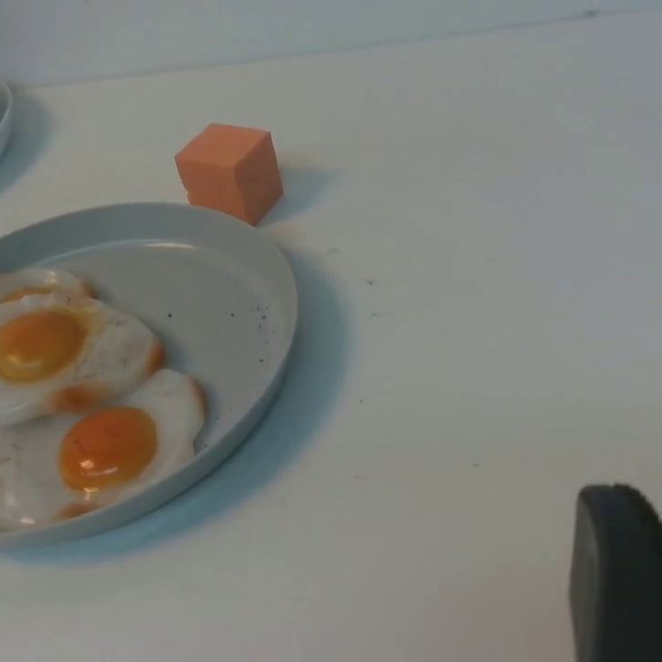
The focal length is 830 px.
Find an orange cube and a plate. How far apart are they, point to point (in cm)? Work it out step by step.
Orange cube: pixel (229, 173), depth ≈ 42.9 cm
Plate: pixel (176, 263), depth ≈ 42.3 cm
Offset in the image plane ≈ 5.3 cm
Depth offset = 42.9 − 42.3 = 0.6 cm
Distance = √(offset in the image plane² + depth offset²) = √(5.3² + 0.6²) = 5.3 cm
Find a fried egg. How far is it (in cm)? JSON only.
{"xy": [66, 462], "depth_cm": 32.3}
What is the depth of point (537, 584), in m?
0.283
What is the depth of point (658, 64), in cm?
53.7
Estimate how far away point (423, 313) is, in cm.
38.9
